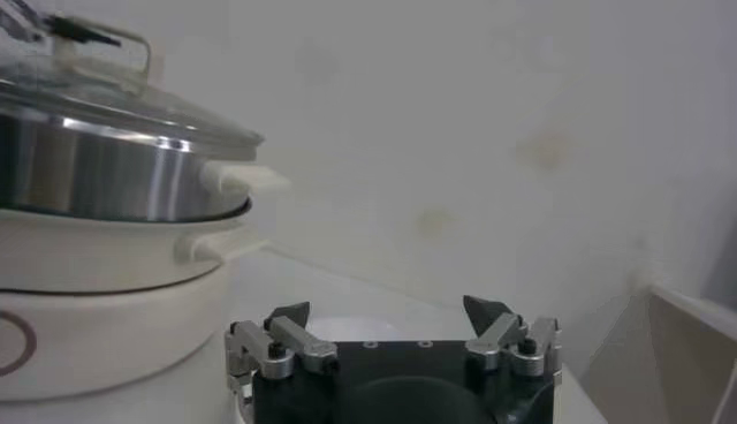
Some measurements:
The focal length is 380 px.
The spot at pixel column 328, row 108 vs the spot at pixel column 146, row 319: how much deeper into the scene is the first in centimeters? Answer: around 39 cm
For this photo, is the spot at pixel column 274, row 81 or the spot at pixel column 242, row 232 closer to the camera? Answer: the spot at pixel column 242, row 232
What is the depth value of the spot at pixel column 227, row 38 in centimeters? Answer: around 68 cm
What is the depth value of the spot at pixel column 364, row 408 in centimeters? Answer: around 12 cm
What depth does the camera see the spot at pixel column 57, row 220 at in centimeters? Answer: around 23 cm
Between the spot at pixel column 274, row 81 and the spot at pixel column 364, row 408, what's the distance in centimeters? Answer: around 66 cm
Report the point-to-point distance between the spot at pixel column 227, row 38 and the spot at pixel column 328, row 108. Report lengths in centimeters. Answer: around 23 cm
